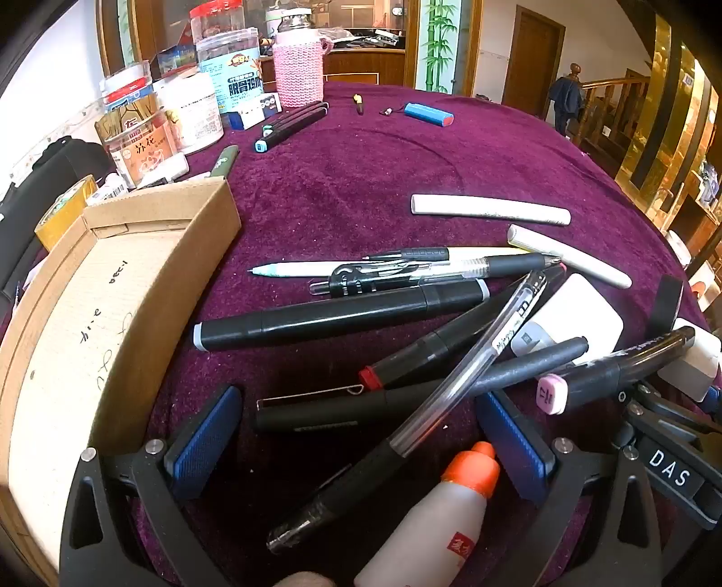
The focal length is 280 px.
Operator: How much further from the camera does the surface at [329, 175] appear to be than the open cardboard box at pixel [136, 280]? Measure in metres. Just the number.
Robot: 0.075
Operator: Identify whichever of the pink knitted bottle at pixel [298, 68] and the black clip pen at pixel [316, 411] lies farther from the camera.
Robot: pink knitted bottle
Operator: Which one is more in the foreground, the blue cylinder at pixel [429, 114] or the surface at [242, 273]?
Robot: surface at [242, 273]
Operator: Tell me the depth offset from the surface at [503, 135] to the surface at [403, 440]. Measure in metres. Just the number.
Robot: -0.245
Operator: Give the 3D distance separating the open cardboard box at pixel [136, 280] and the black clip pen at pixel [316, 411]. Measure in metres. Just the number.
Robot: 0.153
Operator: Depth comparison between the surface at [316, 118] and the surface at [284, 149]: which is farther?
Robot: surface at [316, 118]
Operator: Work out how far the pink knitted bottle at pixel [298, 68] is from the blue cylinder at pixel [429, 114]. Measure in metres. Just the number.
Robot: 0.213
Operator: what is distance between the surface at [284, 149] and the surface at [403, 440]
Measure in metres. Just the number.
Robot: 0.291
